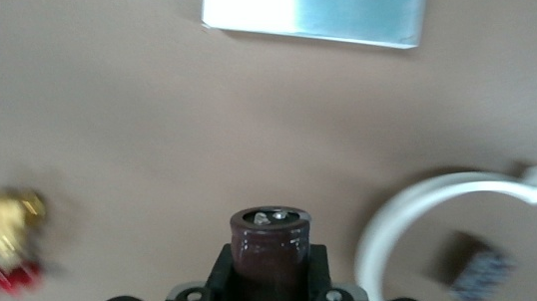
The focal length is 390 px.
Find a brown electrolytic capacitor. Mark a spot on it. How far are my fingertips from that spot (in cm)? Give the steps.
Where the fingertips would meet: pixel (273, 279), depth ≈ 16.4 cm
Brown electrolytic capacitor: pixel (270, 234), depth ≈ 12.7 cm
Ahead = object depth − fingertip depth = 12.7 − 16.4 = -3.7 cm
Right of the fingertips ≈ 0.2 cm
Down from the fingertips ≈ -2.9 cm
Distance = √(ahead² + right² + down²) = √((-3.7)² + 0.2² + (-2.9)²) = 4.7 cm
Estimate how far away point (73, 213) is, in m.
0.31
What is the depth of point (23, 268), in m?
0.31
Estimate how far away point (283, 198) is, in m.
0.30
